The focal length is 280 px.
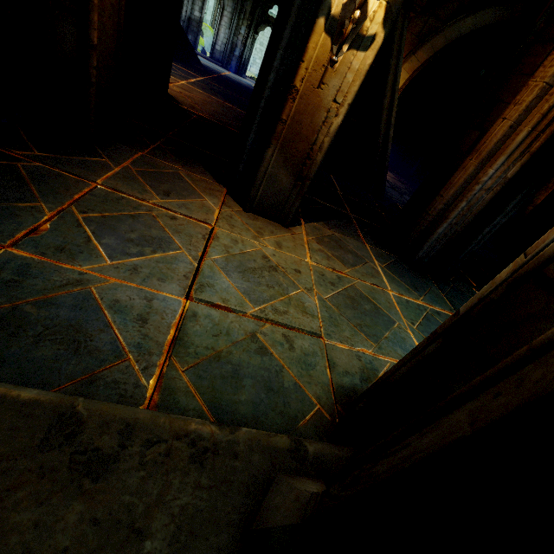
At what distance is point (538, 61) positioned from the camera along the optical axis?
137 inches

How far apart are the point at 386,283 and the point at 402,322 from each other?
66 cm

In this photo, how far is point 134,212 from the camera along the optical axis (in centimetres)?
248

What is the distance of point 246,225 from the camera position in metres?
3.13

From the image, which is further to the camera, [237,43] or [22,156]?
[237,43]

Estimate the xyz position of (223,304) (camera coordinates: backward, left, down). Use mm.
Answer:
(-2045, 393, 201)

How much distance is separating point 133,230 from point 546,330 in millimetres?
2540

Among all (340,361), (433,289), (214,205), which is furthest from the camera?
(433,289)

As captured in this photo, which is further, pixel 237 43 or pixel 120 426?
pixel 237 43

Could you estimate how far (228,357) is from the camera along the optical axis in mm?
1724

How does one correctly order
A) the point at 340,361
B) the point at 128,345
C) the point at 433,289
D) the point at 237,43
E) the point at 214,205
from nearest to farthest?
the point at 128,345 < the point at 340,361 < the point at 214,205 < the point at 433,289 < the point at 237,43

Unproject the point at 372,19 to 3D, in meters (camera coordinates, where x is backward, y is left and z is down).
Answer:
(-2.36, -0.81, -2.19)

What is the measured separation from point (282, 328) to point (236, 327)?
372 millimetres

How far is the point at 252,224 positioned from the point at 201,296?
1436 millimetres

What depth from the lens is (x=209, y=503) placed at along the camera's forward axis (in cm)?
93

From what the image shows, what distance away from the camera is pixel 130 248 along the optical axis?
2.12 m

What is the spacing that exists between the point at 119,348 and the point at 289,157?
2.48 m

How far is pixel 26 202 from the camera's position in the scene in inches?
79.4

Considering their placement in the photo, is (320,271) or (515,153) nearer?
(320,271)

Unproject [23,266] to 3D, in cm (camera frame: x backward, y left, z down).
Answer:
(-163, 149, -6)

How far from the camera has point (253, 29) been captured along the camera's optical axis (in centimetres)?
1550

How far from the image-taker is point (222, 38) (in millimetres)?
15562

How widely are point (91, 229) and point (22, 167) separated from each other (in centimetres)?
92
